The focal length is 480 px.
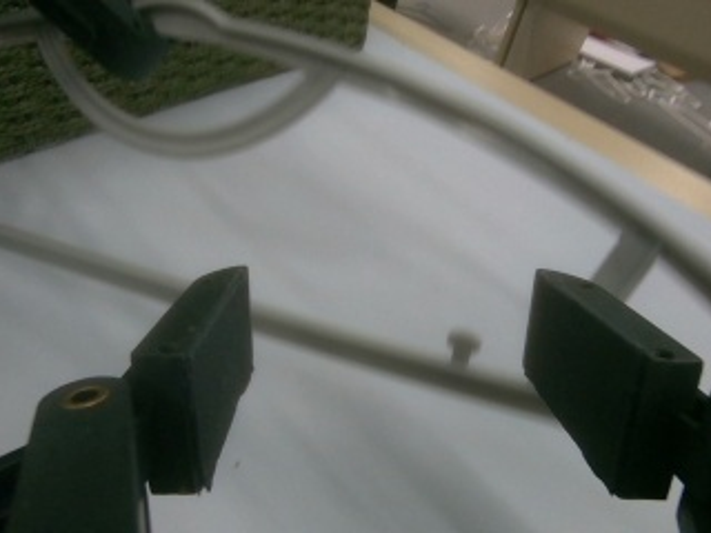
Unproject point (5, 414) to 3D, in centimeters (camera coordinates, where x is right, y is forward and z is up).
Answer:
(-15.3, 20.6, -6.5)

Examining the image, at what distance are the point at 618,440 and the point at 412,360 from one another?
0.18 metres

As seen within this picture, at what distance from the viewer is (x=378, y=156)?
1.194ft

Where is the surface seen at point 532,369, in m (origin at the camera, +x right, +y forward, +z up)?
(0.037, 0.102, -0.022)

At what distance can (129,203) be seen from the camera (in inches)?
11.74

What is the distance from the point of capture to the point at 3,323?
0.23m

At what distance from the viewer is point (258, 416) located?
221 mm

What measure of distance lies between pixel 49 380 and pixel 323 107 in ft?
0.93

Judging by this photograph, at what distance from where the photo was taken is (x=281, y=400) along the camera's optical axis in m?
0.23

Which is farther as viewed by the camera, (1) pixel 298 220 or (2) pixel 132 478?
(1) pixel 298 220

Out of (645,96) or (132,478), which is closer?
(132,478)

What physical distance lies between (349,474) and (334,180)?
19.8 cm

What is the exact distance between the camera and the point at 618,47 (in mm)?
2188

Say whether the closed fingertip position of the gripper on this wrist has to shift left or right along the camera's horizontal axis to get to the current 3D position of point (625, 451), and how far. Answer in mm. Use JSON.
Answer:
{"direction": "right", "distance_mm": 34}

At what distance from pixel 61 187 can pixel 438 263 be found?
24.1 cm

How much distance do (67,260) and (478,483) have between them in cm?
24.1

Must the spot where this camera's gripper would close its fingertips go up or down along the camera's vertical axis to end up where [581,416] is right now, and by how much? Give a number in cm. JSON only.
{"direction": "down", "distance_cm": 1.9}

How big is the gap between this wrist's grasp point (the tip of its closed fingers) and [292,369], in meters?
0.14

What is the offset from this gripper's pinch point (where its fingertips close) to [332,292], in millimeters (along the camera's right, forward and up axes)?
(-20, 161, -8)

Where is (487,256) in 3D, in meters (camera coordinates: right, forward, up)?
(0.084, 0.310, 0.006)

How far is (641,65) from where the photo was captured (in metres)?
2.10

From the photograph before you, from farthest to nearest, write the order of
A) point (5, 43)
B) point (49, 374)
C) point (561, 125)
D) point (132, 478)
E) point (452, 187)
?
point (561, 125) > point (452, 187) > point (5, 43) > point (49, 374) > point (132, 478)

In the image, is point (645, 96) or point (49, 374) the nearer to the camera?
point (49, 374)

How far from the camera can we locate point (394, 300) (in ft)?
0.91

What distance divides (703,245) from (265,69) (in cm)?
36.5

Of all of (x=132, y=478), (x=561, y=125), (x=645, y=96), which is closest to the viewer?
(x=132, y=478)

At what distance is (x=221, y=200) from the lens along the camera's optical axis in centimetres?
31.0
